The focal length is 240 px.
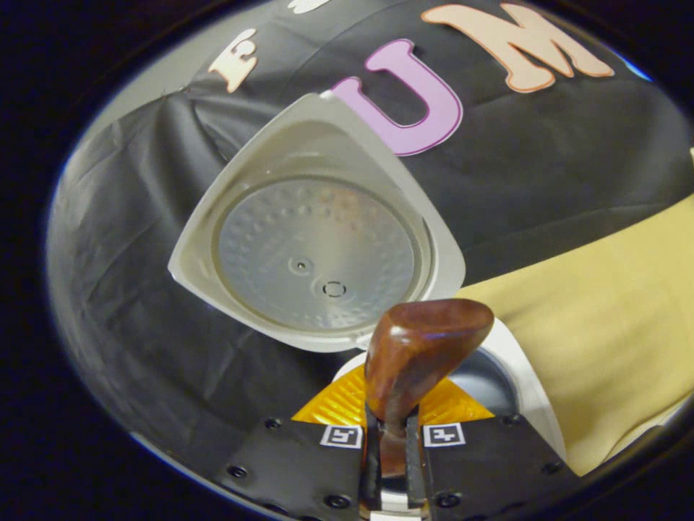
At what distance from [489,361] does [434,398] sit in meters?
0.097

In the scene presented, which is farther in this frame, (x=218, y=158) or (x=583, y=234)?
(x=218, y=158)

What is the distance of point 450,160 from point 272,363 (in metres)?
0.829

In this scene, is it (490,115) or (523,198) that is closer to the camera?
(490,115)

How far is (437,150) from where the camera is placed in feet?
1.372

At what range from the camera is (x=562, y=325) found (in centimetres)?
22.2

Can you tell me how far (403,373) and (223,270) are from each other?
21.1 cm

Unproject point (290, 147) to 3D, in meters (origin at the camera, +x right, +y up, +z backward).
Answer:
(-0.039, 0.078, -0.125)

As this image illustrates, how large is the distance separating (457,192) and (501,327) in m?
0.407

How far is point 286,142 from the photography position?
122 mm

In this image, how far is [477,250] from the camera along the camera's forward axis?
1.736 feet

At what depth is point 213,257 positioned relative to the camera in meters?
0.202

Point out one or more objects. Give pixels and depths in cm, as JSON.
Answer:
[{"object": "wooden spoon", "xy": [414, 354], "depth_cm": 5.8}]

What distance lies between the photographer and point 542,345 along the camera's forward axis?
22.8 centimetres

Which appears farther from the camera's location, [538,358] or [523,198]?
[523,198]

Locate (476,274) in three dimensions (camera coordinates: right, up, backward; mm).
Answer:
(359, -44, -575)

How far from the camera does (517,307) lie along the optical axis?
31.6 cm

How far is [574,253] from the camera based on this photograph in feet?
0.926
